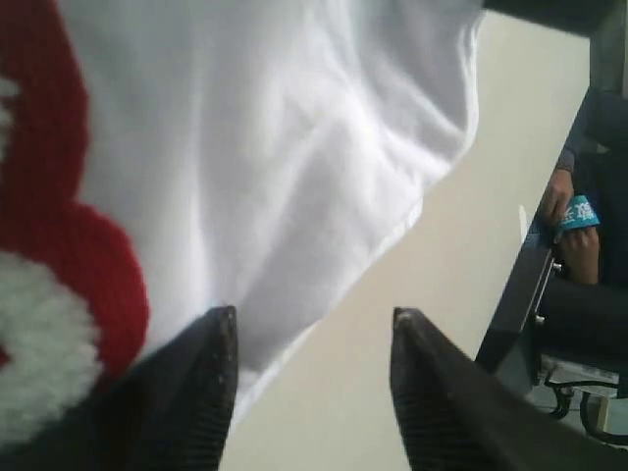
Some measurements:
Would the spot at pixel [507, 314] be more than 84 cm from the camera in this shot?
No.
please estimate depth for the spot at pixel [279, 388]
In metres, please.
Roughly 0.18 m.
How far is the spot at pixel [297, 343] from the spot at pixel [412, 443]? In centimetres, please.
Roughly 8 cm.
